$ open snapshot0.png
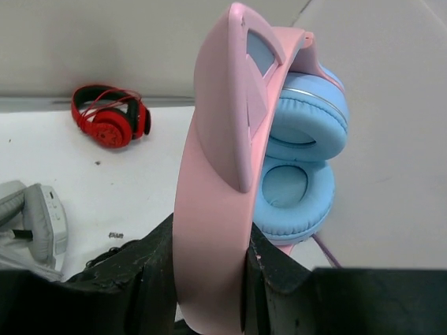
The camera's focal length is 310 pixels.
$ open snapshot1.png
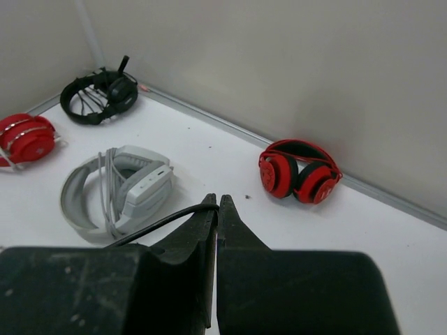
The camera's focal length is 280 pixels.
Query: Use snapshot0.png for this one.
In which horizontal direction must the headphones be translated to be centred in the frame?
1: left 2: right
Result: 2
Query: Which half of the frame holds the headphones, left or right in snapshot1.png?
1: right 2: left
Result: 1
